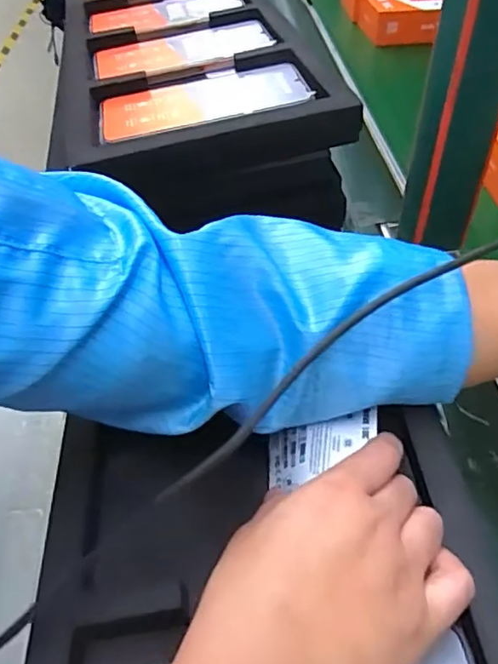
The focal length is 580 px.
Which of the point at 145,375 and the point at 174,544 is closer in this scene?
the point at 145,375

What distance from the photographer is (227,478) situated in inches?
14.41

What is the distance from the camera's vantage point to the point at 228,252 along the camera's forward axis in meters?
0.29

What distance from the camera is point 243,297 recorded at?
296 millimetres

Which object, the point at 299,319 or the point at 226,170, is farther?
the point at 226,170

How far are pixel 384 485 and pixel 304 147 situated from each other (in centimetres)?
25.3

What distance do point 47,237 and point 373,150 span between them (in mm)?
517

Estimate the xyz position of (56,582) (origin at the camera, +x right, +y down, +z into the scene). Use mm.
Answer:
(-93, 117, 310)

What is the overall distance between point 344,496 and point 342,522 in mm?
13

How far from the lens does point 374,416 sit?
1.129ft

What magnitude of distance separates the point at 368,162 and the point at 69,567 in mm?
539

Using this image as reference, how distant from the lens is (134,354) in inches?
10.57

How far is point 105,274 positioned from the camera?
0.856 ft

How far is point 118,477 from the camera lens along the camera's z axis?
37.3 centimetres

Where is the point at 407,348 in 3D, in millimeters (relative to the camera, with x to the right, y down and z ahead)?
(83, 6, 308)

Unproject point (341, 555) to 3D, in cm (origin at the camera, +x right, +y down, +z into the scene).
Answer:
(3.8, 8.6, 25.2)

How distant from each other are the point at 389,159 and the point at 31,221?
504 millimetres

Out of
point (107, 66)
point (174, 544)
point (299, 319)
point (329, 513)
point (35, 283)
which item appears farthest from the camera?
point (107, 66)

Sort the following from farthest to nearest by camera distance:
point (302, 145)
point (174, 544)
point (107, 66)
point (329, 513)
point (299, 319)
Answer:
point (107, 66), point (302, 145), point (174, 544), point (299, 319), point (329, 513)

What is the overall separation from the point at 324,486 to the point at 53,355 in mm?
132

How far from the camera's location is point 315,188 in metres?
0.47

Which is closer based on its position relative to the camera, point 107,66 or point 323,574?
point 323,574

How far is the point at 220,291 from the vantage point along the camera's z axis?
286mm
